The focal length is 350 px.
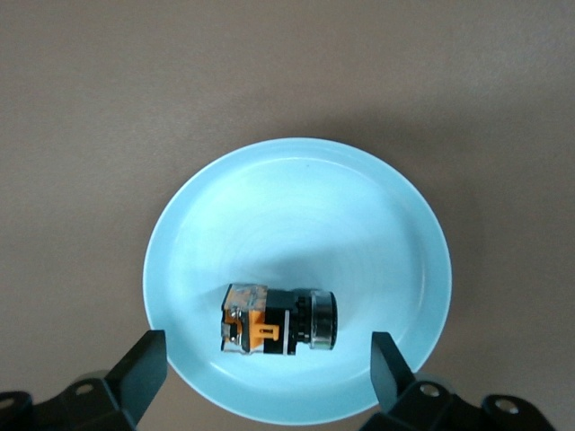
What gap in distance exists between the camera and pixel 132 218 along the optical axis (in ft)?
0.716

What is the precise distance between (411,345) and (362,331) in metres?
0.032

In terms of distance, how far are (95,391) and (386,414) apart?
3.30 inches

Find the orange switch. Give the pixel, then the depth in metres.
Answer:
[274,320], 0.195 metres

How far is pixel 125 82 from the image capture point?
201 mm

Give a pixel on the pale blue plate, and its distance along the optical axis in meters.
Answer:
[296, 216], 0.215 meters

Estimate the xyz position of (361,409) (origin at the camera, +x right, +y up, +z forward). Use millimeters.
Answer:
(46, -124, 226)

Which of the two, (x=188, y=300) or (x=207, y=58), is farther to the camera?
(x=188, y=300)

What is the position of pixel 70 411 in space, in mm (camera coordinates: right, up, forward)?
(-60, -53, 95)

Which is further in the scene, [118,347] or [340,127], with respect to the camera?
[118,347]

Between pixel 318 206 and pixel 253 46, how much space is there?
10.0cm

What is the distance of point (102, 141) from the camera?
0.681 feet

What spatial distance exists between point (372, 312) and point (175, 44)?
20.2 cm

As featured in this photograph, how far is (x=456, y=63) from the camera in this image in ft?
0.658

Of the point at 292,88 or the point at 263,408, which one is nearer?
the point at 292,88

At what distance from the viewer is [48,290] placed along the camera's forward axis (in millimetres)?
227

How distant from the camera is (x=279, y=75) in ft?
0.660

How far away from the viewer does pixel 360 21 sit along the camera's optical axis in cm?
19.5

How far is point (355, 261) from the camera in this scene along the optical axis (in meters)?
0.222
